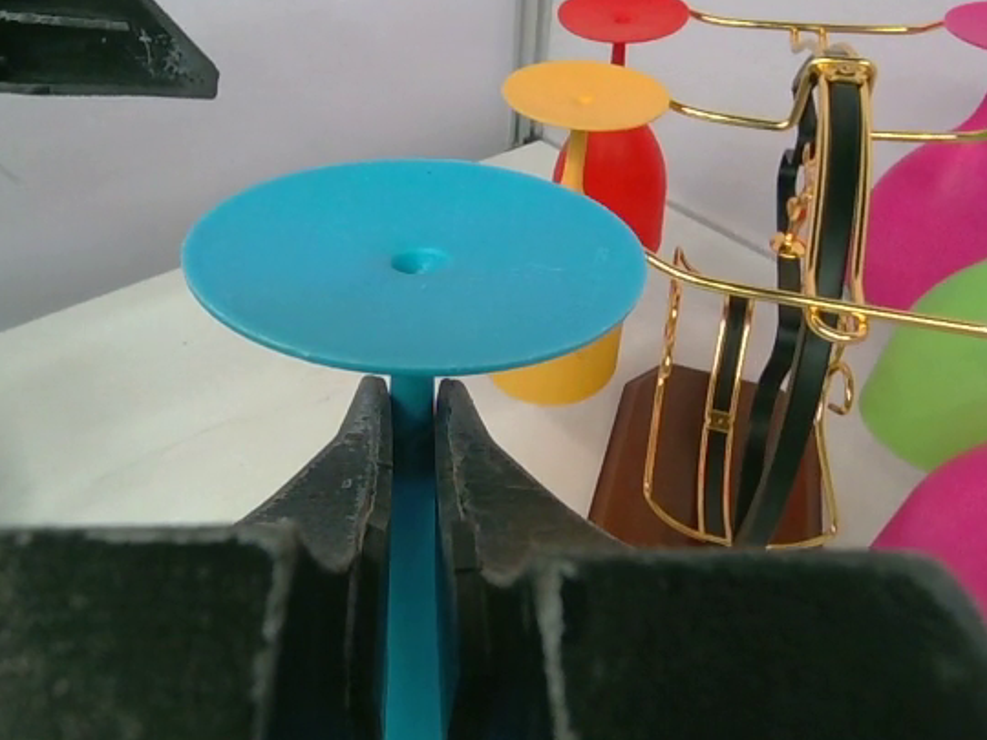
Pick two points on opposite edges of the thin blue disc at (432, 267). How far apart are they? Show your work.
True size ~ 7.3 cm
Opposite edges: (183, 267), (646, 267)
Size in pixels = 646 - 183 = 463 px
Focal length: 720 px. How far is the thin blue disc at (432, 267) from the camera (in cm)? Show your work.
Depth = focal length * true size / size in pixels = 720 * 7.3 / 463 = 11.4 cm
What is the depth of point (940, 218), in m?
0.410
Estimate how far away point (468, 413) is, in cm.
12.1
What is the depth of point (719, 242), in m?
0.720
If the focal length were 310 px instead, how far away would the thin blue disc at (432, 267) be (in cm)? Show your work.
Depth = focal length * true size / size in pixels = 310 * 7.3 / 463 = 4.9 cm
